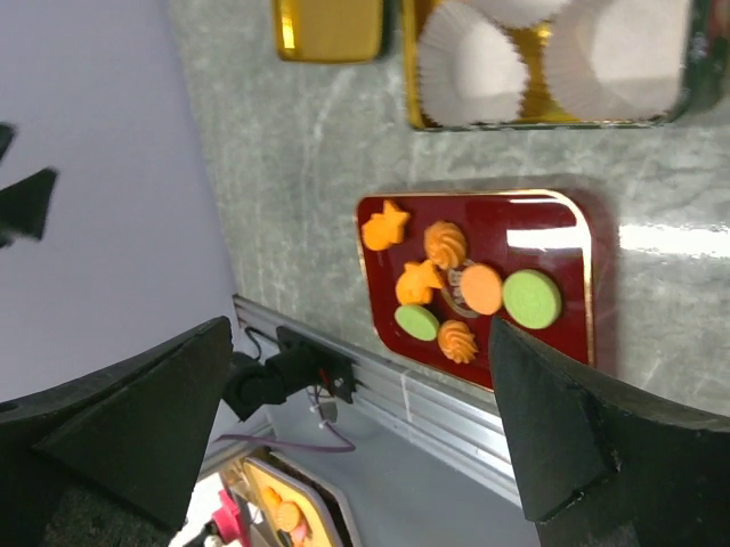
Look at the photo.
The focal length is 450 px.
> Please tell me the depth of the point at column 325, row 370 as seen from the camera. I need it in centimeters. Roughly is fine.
63 centimeters
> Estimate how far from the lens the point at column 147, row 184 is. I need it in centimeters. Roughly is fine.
76 centimeters
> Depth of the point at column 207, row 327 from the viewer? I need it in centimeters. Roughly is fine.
13 centimeters
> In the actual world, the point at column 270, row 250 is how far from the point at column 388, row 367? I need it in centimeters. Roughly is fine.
28 centimeters
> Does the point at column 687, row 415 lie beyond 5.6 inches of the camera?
Nope
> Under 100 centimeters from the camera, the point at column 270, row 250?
Yep
